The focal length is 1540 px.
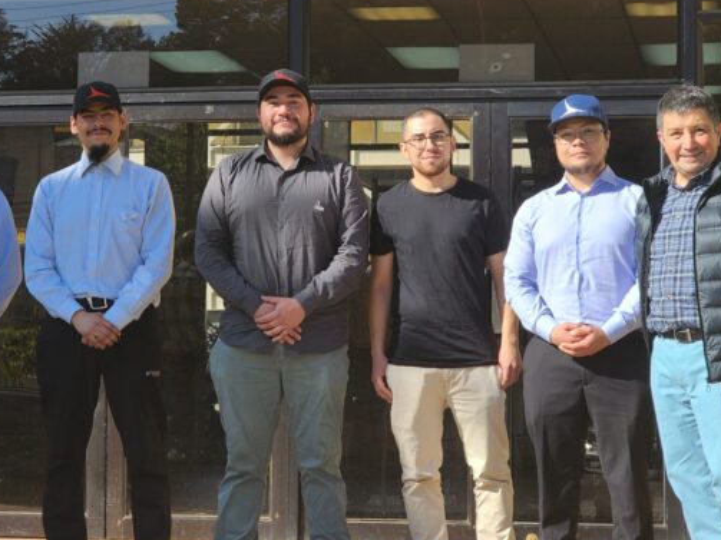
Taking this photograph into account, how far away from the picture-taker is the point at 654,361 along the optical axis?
5182 millimetres

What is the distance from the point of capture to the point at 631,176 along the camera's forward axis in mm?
7061

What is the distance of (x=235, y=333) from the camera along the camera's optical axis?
534 centimetres

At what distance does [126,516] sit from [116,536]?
11 centimetres

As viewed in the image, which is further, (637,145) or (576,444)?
(637,145)

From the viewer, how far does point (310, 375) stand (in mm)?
5302

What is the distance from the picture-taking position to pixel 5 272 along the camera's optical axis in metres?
5.59

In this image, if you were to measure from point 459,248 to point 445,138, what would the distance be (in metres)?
0.40

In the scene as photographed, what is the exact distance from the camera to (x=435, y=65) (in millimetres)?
7187

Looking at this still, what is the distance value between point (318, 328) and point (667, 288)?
46.1 inches

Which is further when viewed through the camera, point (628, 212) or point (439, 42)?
point (439, 42)

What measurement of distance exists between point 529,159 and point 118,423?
2580 mm

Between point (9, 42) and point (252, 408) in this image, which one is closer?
point (252, 408)

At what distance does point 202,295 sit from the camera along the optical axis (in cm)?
721

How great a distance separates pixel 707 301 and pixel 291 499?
2.76m

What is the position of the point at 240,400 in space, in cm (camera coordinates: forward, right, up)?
(534, -42, -45)

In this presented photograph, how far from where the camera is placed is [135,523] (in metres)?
5.40

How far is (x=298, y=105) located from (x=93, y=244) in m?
0.88

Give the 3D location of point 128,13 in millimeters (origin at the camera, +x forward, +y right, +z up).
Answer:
(7348, -1119, 1238)

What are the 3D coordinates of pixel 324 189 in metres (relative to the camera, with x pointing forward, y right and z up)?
(5.40, -0.13, 0.28)

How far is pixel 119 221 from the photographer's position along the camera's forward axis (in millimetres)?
5410
